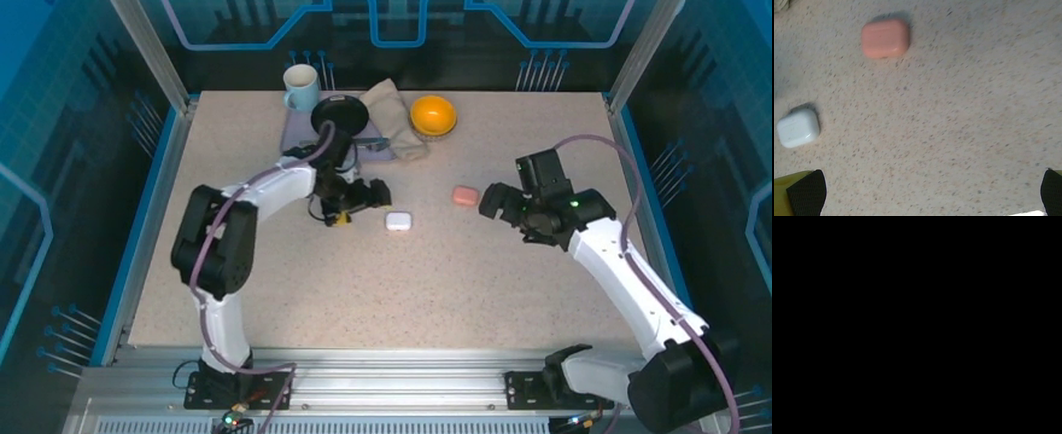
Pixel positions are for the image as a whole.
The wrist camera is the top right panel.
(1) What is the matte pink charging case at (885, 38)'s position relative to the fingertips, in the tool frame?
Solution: About 2.1 in to the left, 0.7 in up and 7.7 in forward.
